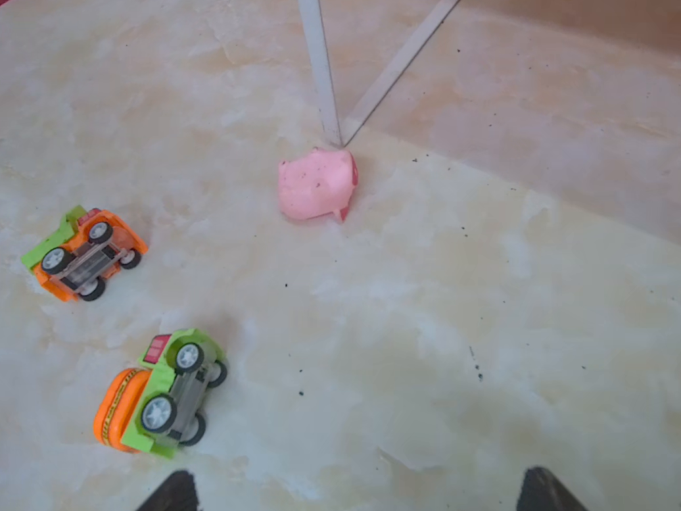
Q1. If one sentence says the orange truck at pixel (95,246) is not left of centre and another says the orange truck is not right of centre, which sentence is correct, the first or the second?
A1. the second

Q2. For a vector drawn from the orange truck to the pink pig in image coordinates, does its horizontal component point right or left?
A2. right

